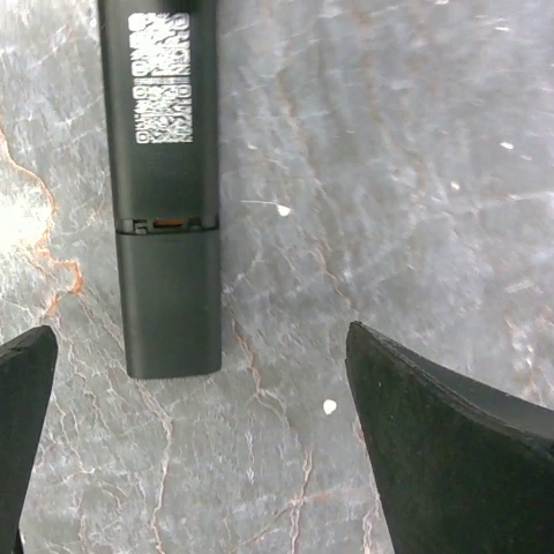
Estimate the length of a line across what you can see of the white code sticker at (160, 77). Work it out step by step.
True span ≈ 1.9 cm
Opposite edges: (133, 78), (190, 77)
Apparent span = √((190 - 133)² + (78 - 77)²) = 57 px
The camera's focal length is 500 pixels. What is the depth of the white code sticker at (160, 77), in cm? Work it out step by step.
Depth = focal length × true span / apparent span = 500 × 1.9 / 57 = 16.7 cm
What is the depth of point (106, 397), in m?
0.219
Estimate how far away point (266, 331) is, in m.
0.218
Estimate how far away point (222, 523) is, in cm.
25.1
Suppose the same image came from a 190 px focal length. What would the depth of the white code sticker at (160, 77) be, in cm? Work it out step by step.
Depth = focal length × true span / apparent span = 190 × 1.9 / 57 = 6.3 cm
